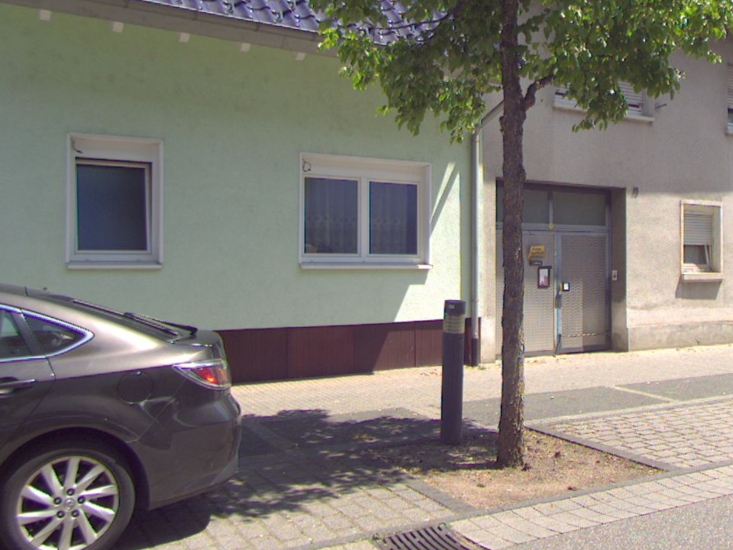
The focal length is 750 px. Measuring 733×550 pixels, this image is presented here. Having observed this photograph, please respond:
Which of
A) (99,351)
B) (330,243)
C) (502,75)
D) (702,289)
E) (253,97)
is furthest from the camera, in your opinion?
(702,289)

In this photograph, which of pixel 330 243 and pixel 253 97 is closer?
pixel 253 97

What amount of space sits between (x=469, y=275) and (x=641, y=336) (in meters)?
4.04

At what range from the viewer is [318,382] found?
9.82 m

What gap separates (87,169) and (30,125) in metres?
0.78

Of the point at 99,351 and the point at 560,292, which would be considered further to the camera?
the point at 560,292

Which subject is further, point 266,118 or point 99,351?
point 266,118

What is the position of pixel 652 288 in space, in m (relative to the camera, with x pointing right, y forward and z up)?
(5.17, 13.20, -0.23)

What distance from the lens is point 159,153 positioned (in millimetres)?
9018

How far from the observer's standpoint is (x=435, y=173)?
1080cm

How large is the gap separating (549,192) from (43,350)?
31.6ft

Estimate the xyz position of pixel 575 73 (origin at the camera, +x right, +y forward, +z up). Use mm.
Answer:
(1816, 6338, 1678)

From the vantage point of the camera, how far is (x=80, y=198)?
8844 millimetres

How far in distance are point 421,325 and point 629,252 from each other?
4.49 metres

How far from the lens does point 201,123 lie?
9.21 metres

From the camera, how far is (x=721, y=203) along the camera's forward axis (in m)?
14.1

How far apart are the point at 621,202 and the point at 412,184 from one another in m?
4.25

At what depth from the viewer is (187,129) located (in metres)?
9.16

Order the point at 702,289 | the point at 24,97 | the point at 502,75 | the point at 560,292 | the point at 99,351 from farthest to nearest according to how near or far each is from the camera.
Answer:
the point at 702,289 → the point at 560,292 → the point at 24,97 → the point at 502,75 → the point at 99,351

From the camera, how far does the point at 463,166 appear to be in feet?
36.1

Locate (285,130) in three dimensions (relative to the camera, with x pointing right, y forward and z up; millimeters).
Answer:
(-1013, 9729, 1790)

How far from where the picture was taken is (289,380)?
31.7 ft

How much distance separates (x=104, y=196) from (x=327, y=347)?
10.8 ft
